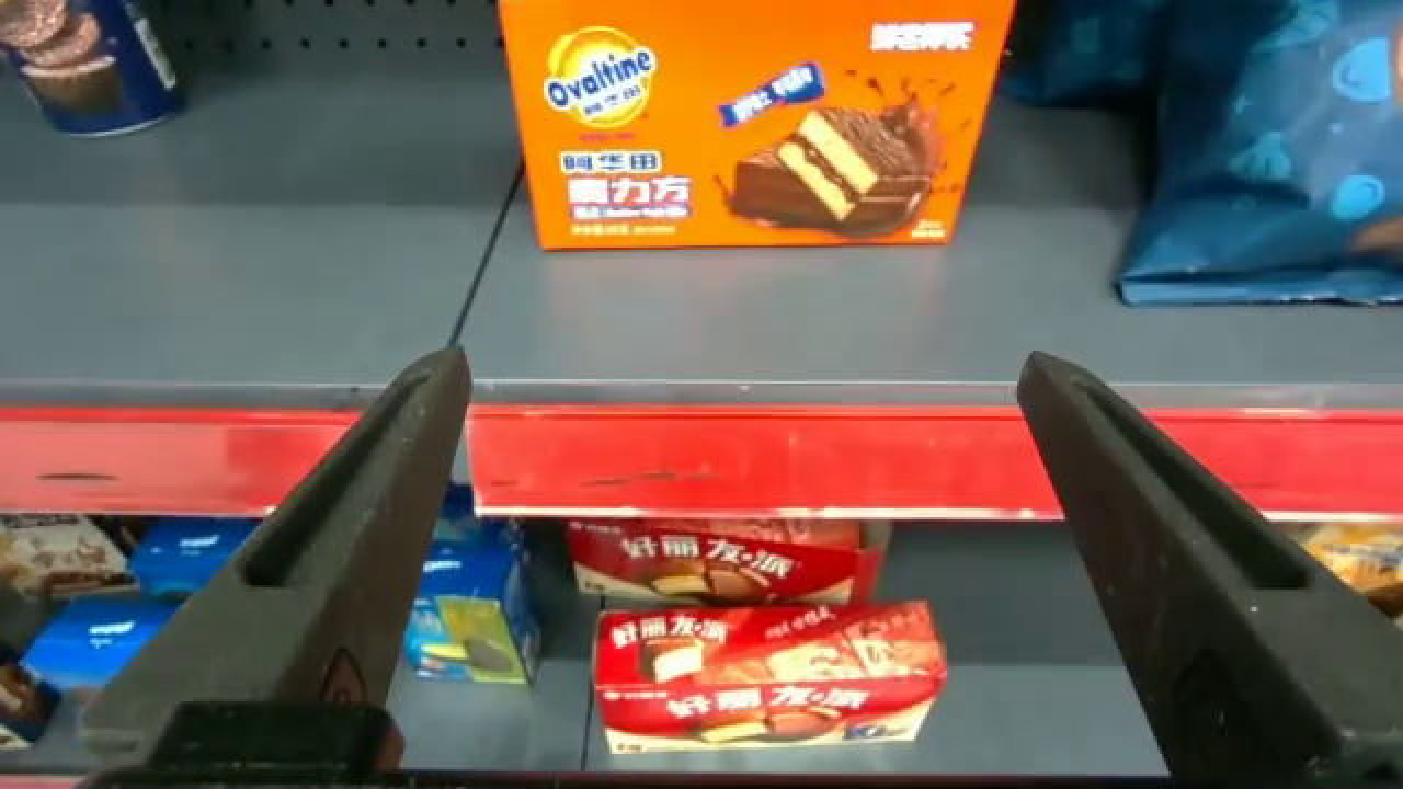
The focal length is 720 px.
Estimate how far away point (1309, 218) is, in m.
0.256
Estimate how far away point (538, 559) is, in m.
0.684
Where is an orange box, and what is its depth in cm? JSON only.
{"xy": [757, 121], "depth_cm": 27.5}
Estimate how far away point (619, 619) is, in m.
0.539
